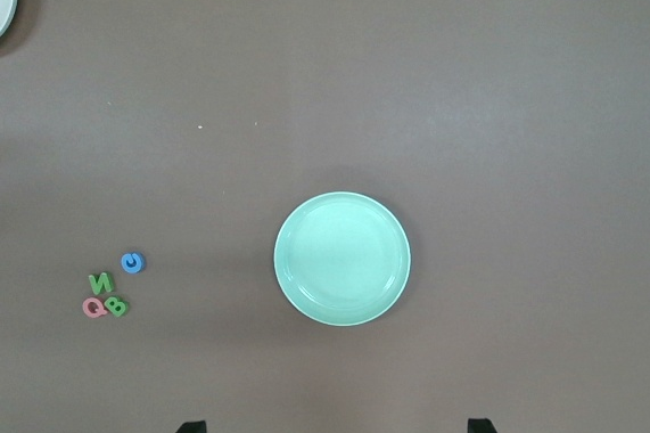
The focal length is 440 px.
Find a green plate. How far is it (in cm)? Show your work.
Location: (343, 247)
Edge pixels: (274, 258), (410, 258)
Apparent size = 410 - 274 = 136 px
True size ≈ 19.8 cm
Distance = focal length × true size / apparent size = 440 × 19.8 / 136 = 64.1 cm
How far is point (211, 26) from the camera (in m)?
0.606
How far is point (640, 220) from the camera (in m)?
0.643
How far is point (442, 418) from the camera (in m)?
0.714
